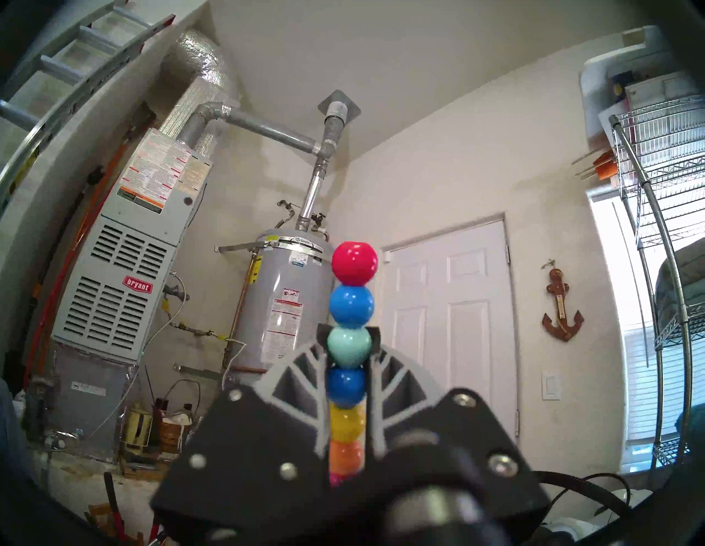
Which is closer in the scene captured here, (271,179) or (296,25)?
(296,25)

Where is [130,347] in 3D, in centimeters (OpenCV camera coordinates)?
(-85.7, 29.1, 90.8)

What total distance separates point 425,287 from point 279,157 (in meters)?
1.976

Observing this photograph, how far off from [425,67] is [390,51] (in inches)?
11.00

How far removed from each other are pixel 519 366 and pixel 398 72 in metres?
2.080

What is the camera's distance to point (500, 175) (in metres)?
1.467

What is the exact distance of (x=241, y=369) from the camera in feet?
4.751

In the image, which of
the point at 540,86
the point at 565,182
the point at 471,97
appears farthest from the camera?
the point at 471,97

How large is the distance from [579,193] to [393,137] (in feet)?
5.529

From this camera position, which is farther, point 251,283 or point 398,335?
point 251,283

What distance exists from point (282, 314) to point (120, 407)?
0.942 m

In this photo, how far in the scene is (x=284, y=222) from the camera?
2.127m

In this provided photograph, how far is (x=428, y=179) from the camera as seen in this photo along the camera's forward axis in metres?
1.868

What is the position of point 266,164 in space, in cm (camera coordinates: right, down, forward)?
(-81.7, -103.3, 247.0)

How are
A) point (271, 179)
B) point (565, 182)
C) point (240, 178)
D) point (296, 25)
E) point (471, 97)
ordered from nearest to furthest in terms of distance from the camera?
point (565, 182) < point (296, 25) < point (471, 97) < point (240, 178) < point (271, 179)

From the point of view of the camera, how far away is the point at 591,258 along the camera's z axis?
99.5 cm

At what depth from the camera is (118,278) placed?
0.922 metres

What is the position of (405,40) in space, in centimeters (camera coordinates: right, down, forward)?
(36.1, -158.5, 160.7)

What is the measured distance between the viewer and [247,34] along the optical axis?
1.635 meters

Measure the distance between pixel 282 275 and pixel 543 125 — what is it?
181.7 cm

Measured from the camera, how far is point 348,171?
2.741m

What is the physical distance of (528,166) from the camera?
1.353 metres

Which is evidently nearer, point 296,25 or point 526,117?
point 526,117
